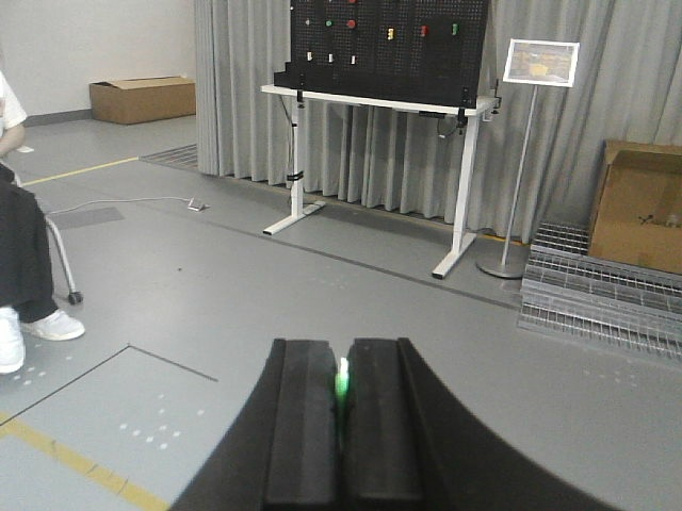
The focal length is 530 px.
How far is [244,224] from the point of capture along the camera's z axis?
3101 mm

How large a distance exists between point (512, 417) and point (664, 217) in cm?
115.3

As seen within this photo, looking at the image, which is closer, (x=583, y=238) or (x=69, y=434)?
(x=69, y=434)

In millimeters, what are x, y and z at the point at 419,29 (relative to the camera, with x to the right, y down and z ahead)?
(338, -904, 2278)

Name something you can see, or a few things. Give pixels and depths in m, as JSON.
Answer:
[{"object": "green spoon", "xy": [343, 381], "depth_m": 0.102}]

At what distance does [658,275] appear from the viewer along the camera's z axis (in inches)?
89.19

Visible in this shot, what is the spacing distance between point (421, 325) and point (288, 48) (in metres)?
2.090

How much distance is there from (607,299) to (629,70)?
1210 millimetres

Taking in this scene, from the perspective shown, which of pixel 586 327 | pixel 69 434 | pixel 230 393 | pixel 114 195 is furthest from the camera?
pixel 114 195

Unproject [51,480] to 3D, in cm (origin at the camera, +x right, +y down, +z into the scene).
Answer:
(-74.9, 62.8, 137.5)

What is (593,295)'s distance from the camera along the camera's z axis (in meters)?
2.202

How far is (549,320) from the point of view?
2.212 metres

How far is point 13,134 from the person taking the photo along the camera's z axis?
2.065 metres

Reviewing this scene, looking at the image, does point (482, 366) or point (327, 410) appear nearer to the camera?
point (327, 410)

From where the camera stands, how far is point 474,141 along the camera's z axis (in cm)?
254.0

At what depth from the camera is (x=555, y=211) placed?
3009mm

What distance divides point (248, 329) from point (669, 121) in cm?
226.0

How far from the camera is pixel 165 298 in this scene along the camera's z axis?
89.06 inches
